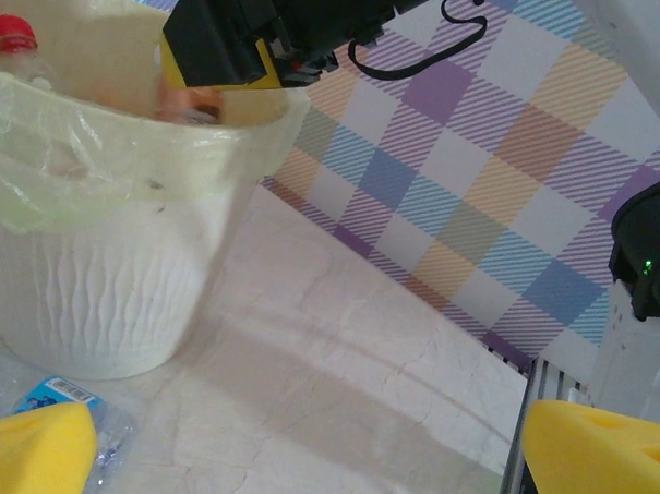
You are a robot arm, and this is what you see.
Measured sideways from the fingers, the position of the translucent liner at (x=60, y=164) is 14.1 centimeters left.
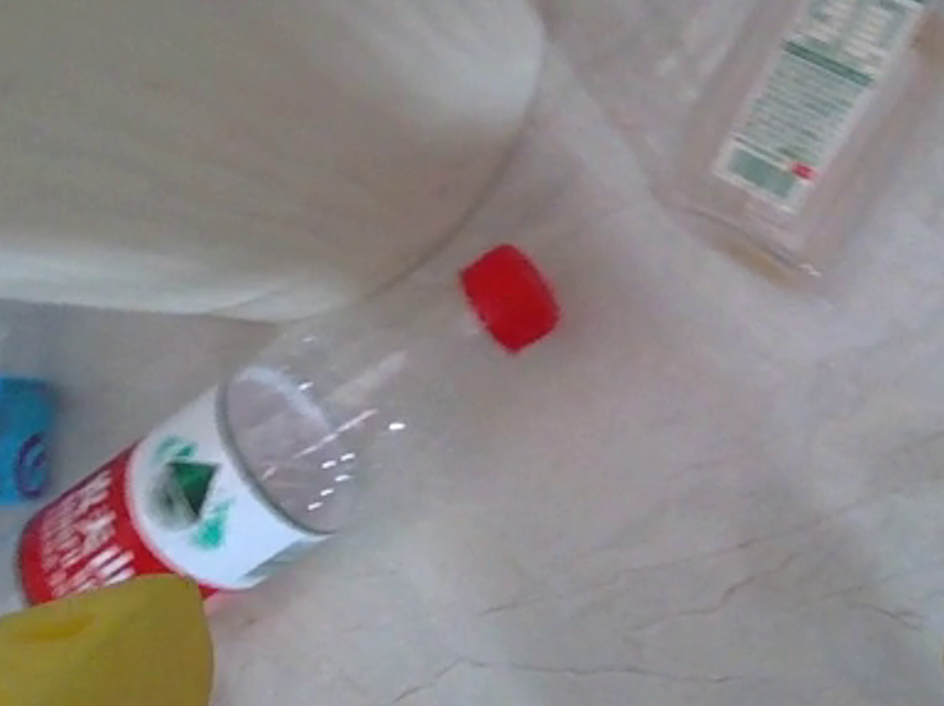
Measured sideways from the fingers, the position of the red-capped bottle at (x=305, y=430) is 8.2 centimeters left.
